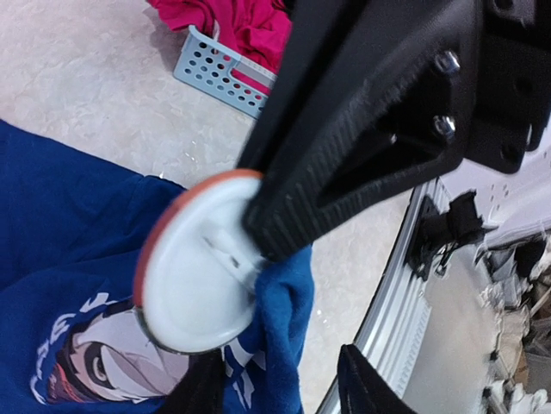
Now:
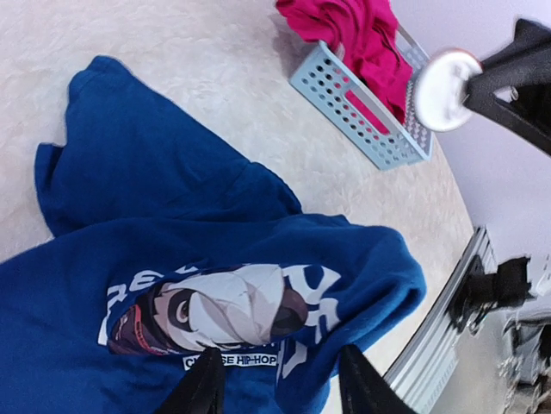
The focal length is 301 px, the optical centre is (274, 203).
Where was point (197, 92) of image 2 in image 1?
[76, 120]
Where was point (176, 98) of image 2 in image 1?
[56, 134]
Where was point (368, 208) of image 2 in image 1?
hidden
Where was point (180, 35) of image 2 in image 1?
[50, 64]
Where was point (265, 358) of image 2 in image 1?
hidden
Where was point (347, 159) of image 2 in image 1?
hidden
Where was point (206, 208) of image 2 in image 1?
[107, 239]
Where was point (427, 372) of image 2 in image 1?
[399, 329]
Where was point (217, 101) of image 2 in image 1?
[98, 122]
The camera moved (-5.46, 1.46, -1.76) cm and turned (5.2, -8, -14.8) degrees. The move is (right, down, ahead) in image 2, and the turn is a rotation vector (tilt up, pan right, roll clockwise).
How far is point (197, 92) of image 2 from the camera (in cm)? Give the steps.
Same point in image 1: (76, 120)
Lens distortion: too large to triangulate
Depth by eye ≈ 29.7 cm
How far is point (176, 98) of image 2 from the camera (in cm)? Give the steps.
Same point in image 1: (56, 134)
Lens distortion: too large to triangulate
Depth by eye ≈ 28.3 cm
